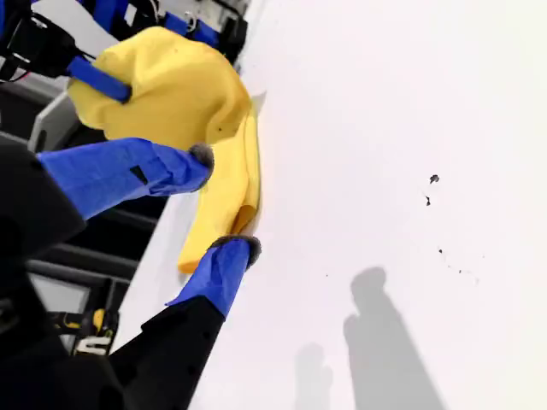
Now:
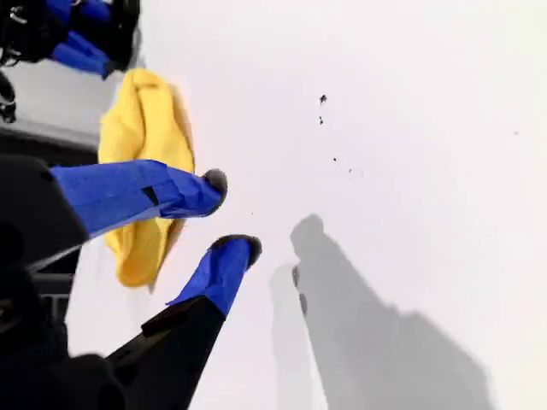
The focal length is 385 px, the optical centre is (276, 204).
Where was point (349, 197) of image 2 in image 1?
[455, 302]
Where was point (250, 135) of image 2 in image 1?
[341, 196]
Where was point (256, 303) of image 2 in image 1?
[321, 386]
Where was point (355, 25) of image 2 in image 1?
[484, 105]
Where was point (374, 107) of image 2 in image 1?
[501, 203]
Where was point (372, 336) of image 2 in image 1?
out of view
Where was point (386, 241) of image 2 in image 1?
[499, 371]
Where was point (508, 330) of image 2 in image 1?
out of view
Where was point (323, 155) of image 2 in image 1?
[423, 238]
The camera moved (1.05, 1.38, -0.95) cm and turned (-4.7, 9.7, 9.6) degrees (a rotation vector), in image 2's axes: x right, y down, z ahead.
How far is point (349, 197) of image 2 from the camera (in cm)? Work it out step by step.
Same point in image 1: (455, 302)
Lens distortion: small
Corrected for the turn = (455, 302) rotated by (4.7, -9.7, -9.6) degrees = (389, 241)
Parallax in y = 241 - 197 = 44 px
Pixels from centre = 241 - 204 = 37 px
Depth = (focal length * move down - pixels from centre * move ahead) / parallax = (385 * 1.38 - 37 * (-0.95)) / 44 = (531.3 - (-35.15)) / 44 = 566.45 / 44 = 12.9 cm
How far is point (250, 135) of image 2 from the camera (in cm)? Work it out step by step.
Same point in image 1: (341, 196)
Lens distortion: small
Corrected for the turn = (341, 196) rotated by (4.7, -9.7, -9.6) degrees = (271, 159)
Parallax in y = 159 - 135 = 24 px
Pixels from centre = 159 - 204 = -45 px
Depth = (focal length * move down - pixels from centre * move ahead) / parallax = (385 * 1.38 - (-45) * (-0.95)) / 24 = (531.3 - 42.75) / 24 = 488.55 / 24 = 20.4 cm
